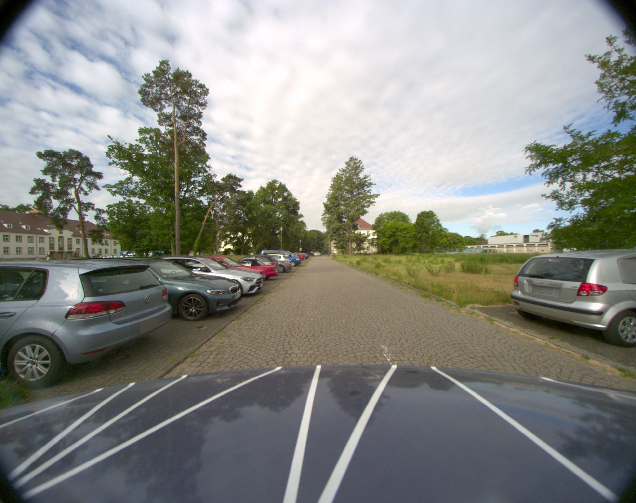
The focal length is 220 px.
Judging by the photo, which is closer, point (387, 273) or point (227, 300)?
point (227, 300)

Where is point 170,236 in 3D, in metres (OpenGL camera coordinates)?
(-30.36, 3.57, -45.53)

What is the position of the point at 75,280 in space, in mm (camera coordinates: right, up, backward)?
(-3166, -338, -2903)

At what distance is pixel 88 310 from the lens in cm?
279

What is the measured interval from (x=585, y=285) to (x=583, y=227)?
19.2 feet

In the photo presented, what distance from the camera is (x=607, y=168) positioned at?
635cm

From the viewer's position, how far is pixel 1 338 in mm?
2479

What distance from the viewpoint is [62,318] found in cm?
262

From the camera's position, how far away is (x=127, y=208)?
6139 centimetres

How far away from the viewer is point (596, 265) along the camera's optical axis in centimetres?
369

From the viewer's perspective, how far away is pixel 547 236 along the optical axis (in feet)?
27.4

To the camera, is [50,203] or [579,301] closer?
[579,301]

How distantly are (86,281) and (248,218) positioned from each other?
65274mm

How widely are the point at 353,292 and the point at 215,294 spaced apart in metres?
5.13

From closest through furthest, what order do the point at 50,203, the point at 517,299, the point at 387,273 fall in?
the point at 517,299 → the point at 387,273 → the point at 50,203

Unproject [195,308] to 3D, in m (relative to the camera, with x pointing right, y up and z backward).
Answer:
(-2.90, -1.27, -5.22)

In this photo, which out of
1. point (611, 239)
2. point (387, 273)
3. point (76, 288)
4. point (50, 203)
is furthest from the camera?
point (50, 203)

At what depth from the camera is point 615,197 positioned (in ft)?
18.0

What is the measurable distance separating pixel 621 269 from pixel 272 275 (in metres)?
11.8

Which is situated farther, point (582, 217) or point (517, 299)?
point (582, 217)

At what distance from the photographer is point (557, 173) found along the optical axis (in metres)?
7.12

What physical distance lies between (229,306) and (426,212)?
5974cm

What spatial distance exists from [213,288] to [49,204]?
58.5 m
